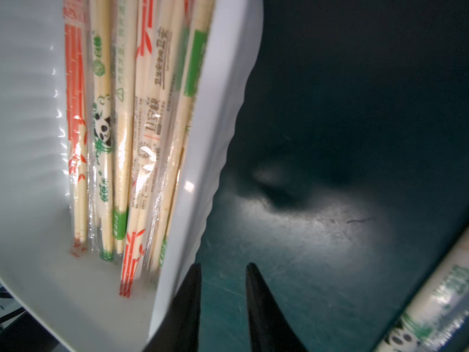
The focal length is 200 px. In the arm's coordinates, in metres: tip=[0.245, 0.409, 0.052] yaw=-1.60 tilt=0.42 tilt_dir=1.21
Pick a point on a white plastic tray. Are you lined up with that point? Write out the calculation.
White plastic tray: at (0, 40)
Spot straight below the gripper: (242, 233)
Offset right in the picture ≈ -0.146 m
Offset up in the picture ≈ 0.108 m
Picture right, in the arm's axes = (cos(yaw), sin(yaw)) = (cos(-1.60), sin(-1.60)) = (-0.029, -1.000)
Picture up, in the arm's axes = (-sin(yaw), cos(yaw)) = (1.000, -0.029)
Move = offset right · picture right + offset up · picture up = -0.146 · (-0.029, -1.000) + 0.108 · (1.000, -0.029) = (0.112, 0.143) m
New position = tip + move = (0.245, 0.409) + (0.112, 0.143) = (0.357, 0.552) m
Length of the move = √(0.112² + 0.143²) = 0.182 m
Lined up (within 0.02 m)? 0.182 ≥ 0.02, so no
